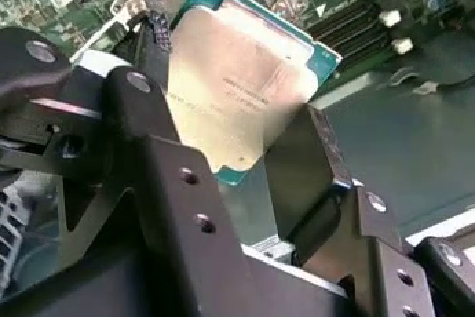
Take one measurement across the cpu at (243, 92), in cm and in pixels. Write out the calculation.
Actual size ≈ 4.1 cm
Endpoints: (170, 45), (287, 120)
Size in pixels = sqrt((287 - 170)^2 + (120 - 45)^2) = 139 px
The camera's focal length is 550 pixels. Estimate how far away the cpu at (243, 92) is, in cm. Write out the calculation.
Distance from the camera = focal length * actual size / size in pixels = 550 * 4.1 / 139 = 16.2 cm
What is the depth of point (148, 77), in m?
0.12
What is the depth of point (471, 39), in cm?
31.6
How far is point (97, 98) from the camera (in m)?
0.11
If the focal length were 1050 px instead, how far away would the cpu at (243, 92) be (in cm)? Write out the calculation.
Distance from the camera = focal length * actual size / size in pixels = 1050 * 4.1 / 139 = 31.0 cm
